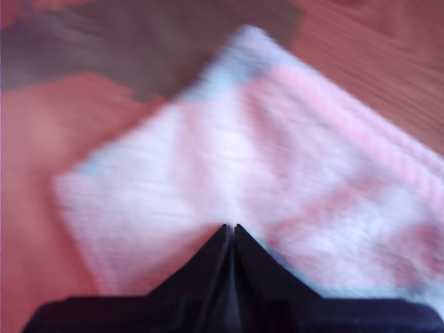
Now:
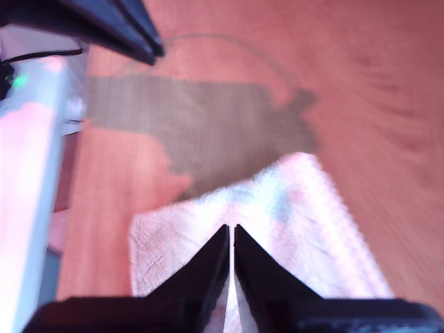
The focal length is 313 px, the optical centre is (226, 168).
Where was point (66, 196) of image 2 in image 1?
out of view
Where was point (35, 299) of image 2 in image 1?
out of view
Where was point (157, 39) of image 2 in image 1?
moved
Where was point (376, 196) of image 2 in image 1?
[348, 62]
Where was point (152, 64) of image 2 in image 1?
moved
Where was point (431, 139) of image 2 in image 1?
out of view
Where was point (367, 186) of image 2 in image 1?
[333, 55]
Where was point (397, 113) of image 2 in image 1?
out of view
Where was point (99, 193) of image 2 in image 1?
out of view
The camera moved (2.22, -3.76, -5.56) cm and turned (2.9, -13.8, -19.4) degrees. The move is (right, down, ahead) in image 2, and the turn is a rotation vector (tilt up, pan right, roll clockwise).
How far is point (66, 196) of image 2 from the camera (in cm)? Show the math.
In image 1: out of view, so can't triangulate
Estimated depth ≈ 28.4 cm
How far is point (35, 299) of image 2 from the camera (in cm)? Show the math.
In image 1: out of view, so can't triangulate
Estimated depth ≈ 24.3 cm
